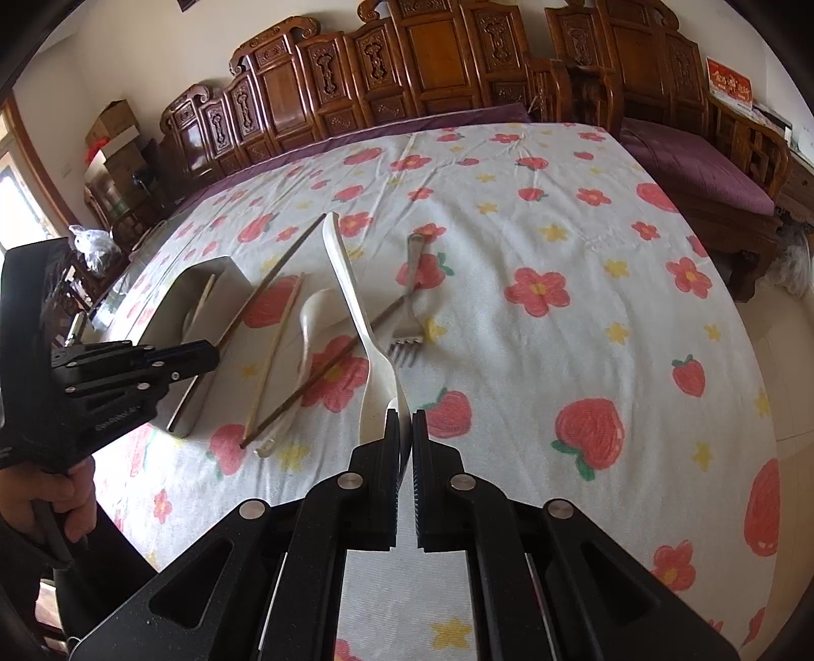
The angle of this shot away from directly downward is 40 degrees.
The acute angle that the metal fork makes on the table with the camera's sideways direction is 83 degrees.
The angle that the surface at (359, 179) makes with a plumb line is 90 degrees.
